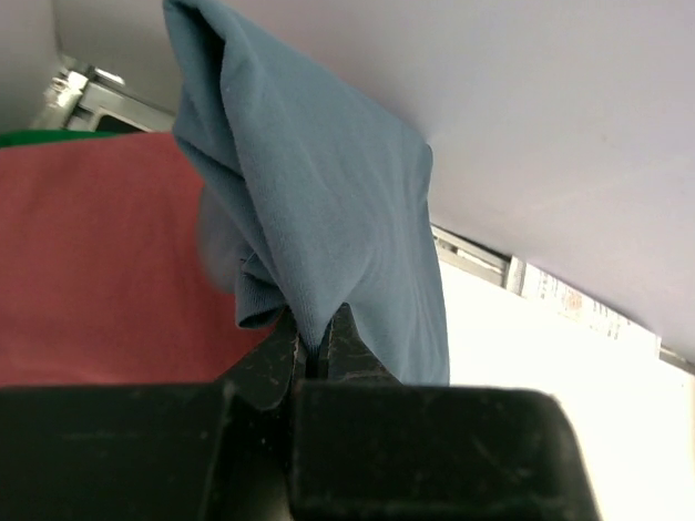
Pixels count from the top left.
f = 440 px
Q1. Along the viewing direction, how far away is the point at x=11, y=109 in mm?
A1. I'd estimate 244 millimetres.

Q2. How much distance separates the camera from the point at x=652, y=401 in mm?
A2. Close to 570 millimetres.

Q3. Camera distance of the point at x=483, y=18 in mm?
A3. Close to 212 millimetres.

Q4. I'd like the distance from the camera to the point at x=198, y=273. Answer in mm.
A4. The point at x=198, y=273 sits about 242 millimetres away.

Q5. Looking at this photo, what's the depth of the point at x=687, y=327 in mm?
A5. 570 millimetres from the camera.

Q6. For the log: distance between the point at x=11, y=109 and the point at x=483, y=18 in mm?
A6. 263 millimetres or so.

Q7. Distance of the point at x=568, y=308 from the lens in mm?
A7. The camera is 520 millimetres from the point at x=568, y=308.

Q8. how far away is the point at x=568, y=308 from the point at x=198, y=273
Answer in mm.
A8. Close to 446 millimetres.

